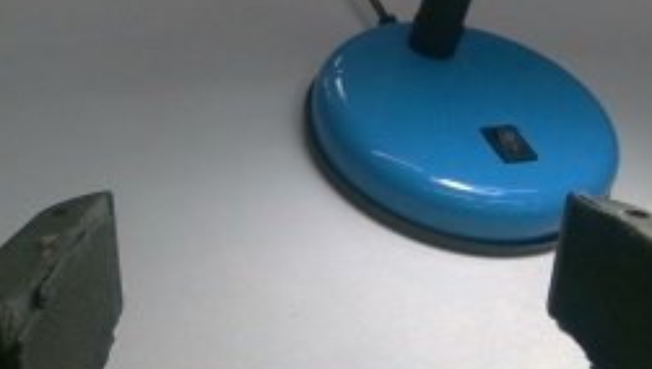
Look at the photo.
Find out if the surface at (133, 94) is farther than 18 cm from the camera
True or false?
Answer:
True
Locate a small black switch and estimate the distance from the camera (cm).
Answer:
(510, 141), 23.7 cm
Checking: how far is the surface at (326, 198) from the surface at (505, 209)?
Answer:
6.9 cm
